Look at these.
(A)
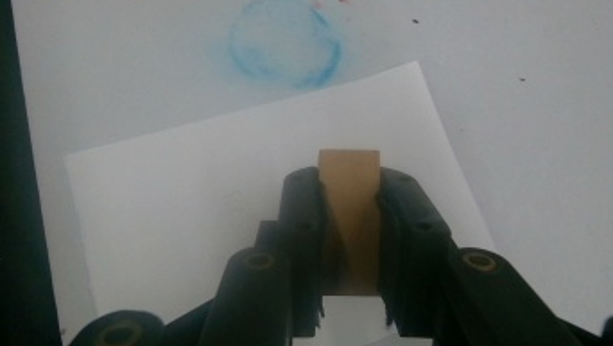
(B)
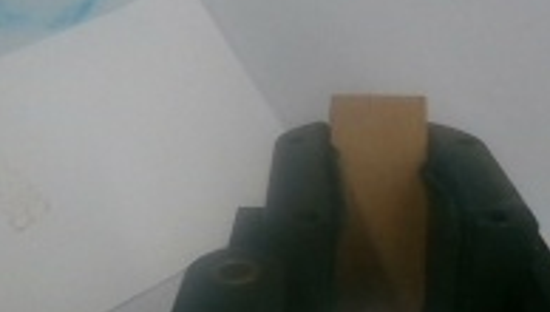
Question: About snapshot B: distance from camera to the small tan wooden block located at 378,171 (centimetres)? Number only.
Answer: 9.8

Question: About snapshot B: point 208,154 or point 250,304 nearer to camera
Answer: point 250,304

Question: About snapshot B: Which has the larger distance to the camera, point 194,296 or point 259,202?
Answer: point 259,202

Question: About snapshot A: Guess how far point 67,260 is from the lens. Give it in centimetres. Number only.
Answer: 13.7

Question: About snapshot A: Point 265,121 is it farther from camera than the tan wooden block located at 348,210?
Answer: Yes

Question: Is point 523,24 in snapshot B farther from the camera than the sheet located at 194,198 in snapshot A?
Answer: Yes

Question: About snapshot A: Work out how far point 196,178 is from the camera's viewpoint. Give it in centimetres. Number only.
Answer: 15.1

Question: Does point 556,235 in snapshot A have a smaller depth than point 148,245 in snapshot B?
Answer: Yes

